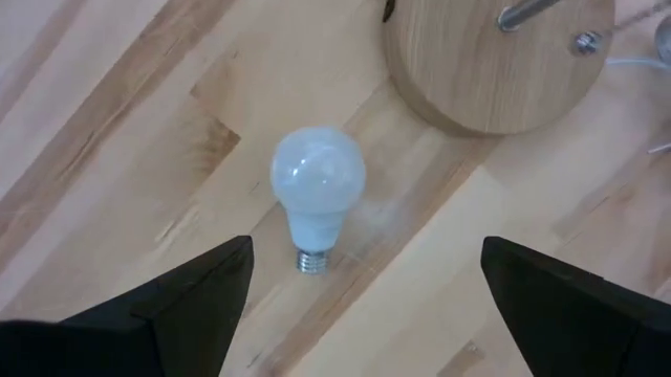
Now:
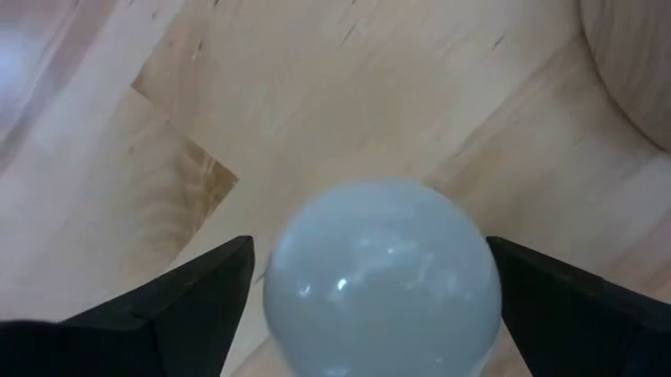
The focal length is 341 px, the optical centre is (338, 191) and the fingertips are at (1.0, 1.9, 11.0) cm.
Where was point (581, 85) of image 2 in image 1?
[394, 96]
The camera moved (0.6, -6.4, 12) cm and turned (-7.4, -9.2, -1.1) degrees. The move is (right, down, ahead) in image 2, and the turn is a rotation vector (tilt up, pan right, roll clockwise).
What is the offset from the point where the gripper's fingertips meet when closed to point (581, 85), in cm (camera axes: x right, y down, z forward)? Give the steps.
Same point in image 1: (394, 96)
Lens distortion: small
With the camera's turn undone = (394, 96) rotated by (7.4, 9.2, 1.1) degrees = (459, 43)
Shift in x = 459 − 581 = -122 px
Pixels from centre = 459 − 338 = 121 px
Depth = (focal length × move right − pixels from centre × move ahead) ÷ shift = (341 × 0.6 − 121 × 12) ÷ (-122) = (204.6 − 1452) ÷ (-122) = -1247.4 ÷ (-122) = 10.2 cm
Right of the camera = (x − centre x) × depth ÷ focal length = (581 − 338) × 10.2 ÷ 341 = 7.3 cm
Down from the camera = (y − centre y) × depth ÷ focal length = (85 − 191) × 10.2 ÷ 341 = -3.2 cm
Offset = (right, down, depth) − fingertips = (7.3, -3.2, 10.2) − (1.0, 1.9, 11.0) = (6.3, -5.1, -0.8) cm
Between the fingers? no
